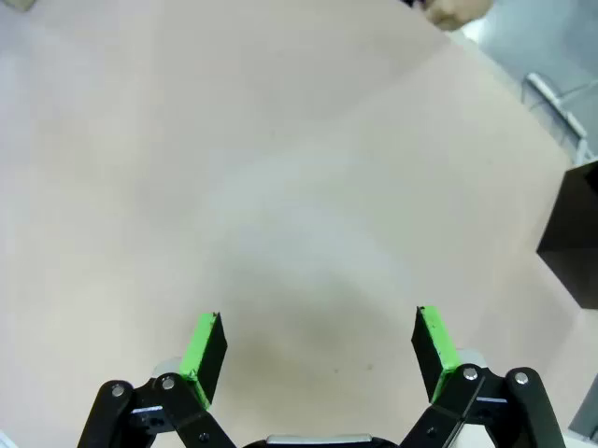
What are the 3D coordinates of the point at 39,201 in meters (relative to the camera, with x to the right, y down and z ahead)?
(-0.218, -0.026, 0.227)

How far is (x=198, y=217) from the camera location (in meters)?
0.243

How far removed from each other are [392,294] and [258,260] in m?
0.106

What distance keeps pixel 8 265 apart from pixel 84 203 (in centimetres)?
9.9

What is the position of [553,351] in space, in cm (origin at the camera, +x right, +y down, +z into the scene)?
(26.8, 12.6, 27.1)

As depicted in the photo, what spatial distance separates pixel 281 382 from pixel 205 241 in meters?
0.120

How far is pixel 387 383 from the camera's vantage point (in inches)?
9.75

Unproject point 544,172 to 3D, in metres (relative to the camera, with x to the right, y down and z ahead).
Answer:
(0.256, -0.062, 0.287)

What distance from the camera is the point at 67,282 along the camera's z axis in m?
0.225

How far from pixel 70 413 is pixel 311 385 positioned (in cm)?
21.0

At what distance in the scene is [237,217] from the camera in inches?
9.69

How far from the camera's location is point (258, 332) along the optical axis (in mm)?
240

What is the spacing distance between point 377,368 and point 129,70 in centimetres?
32.3

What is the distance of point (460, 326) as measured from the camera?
259 mm

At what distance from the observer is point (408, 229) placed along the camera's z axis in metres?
0.261

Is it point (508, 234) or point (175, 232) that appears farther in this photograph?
point (508, 234)

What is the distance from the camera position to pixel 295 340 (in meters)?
0.243

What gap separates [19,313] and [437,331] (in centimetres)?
31.1

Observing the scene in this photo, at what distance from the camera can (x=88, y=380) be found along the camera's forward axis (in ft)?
0.719

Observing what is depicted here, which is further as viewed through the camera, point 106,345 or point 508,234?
point 508,234

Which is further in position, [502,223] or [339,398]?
[502,223]
